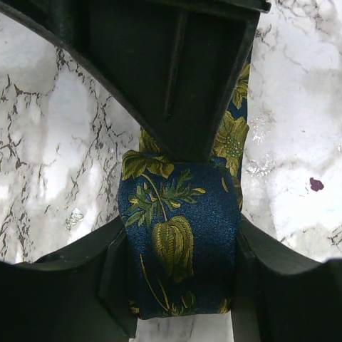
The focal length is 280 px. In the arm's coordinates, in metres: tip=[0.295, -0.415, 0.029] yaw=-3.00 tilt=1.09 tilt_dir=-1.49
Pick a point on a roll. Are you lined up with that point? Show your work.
Roll: at (179, 228)
Spot straight below the gripper: (186, 209)
Error right in the image: about -0.005 m
Error up in the image: about -0.010 m
Image right, in the arm's axes = (cos(yaw), sin(yaw)) = (cos(-3.00), sin(-3.00)) = (-0.990, -0.141)
Image up, in the arm's axes = (-sin(yaw), cos(yaw)) = (0.141, -0.990)
Move = error right * image right + error up * image up = -0.005 * (-0.990, -0.141) + (-0.010) * (0.141, -0.990) = (0.004, 0.011) m
Goal = tip + move = (0.295, -0.415) + (0.004, 0.011) = (0.299, -0.404) m
Distance to move = sqrt(0.004^2 + 0.011^2) = 0.012 m
Lined up (within 0.02 m)? 0.012 < 0.02, so yes
